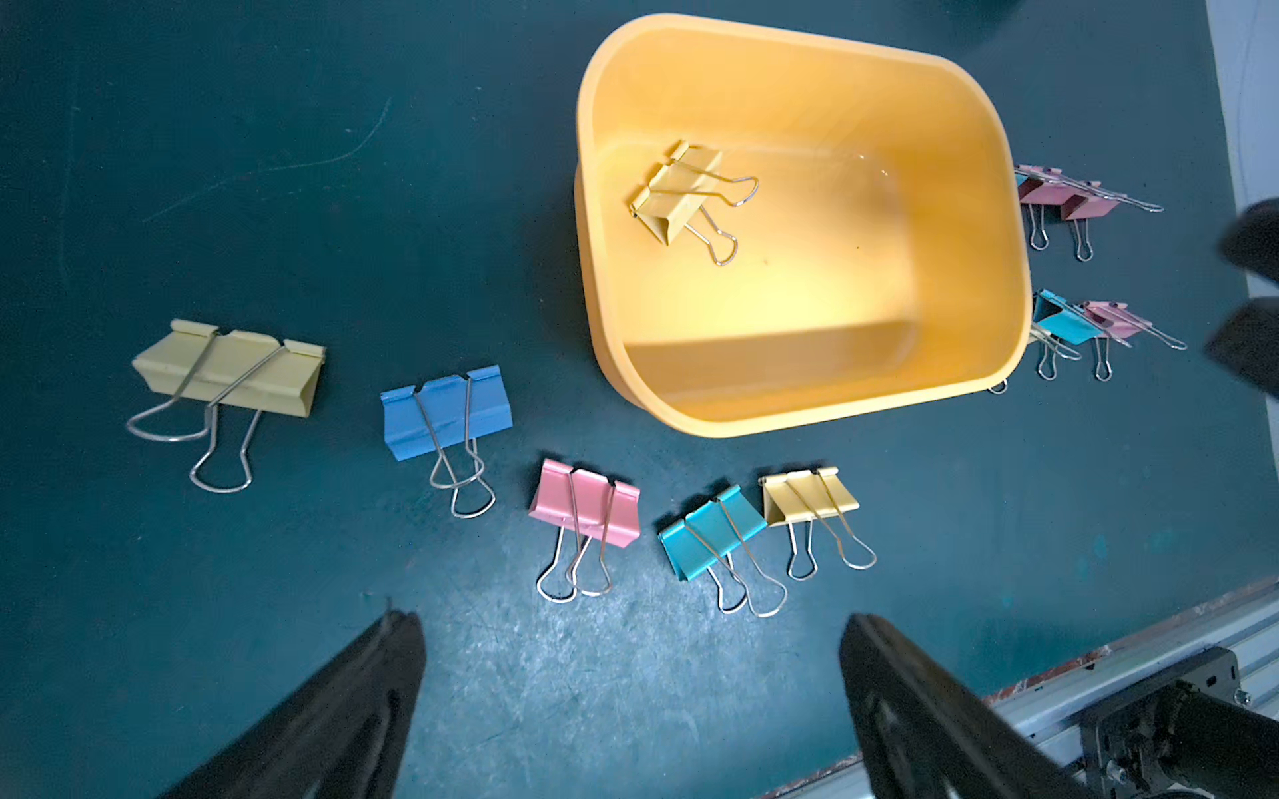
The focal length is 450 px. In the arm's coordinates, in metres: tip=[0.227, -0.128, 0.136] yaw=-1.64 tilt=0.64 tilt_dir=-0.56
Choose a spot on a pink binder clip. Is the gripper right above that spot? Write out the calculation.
Pink binder clip: pixel (588, 506)
Spot straight below the gripper: (546, 525)
Gap right in the picture: about 0.018 m
Gap up in the picture: about 0.008 m
Picture right, in the arm's axes = (cos(yaw), sin(yaw)) = (cos(-1.64), sin(-1.64)) = (-0.069, -0.998)
Picture up, in the arm's axes = (-sin(yaw), cos(yaw)) = (0.998, -0.069)
Move = gap right * picture right + gap up * picture up = 0.018 * (-0.069, -0.998) + 0.008 * (0.998, -0.069) = (0.007, -0.019) m
Target = tip + move = (0.227, -0.128) + (0.007, -0.019) = (0.234, -0.147) m
Distance to move = sqrt(0.007^2 + (-0.019)^2) = 0.02025 m
Lined up (within 0.02 m)? 0.02025 >= 0.02, so no
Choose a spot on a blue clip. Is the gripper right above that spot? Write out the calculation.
Blue clip: pixel (441, 395)
Spot straight below the gripper: (546, 525)
Gap right in the picture: about -0.046 m
Gap up in the picture: about 0.056 m
Picture right, in the arm's axes = (cos(yaw), sin(yaw)) = (cos(-1.64), sin(-1.64)) = (-0.069, -0.998)
Picture up, in the arm's axes = (-sin(yaw), cos(yaw)) = (0.998, -0.069)
Move = gap right * picture right + gap up * picture up = -0.046 * (-0.069, -0.998) + 0.056 * (0.998, -0.069) = (0.059, 0.042) m
Target = tip + move = (0.227, -0.128) + (0.059, 0.042) = (0.286, -0.086) m
Distance to move = sqrt(0.059^2 + 0.042^2) = 0.072 m
Lined up (within 0.02 m)? 0.072 >= 0.02, so no
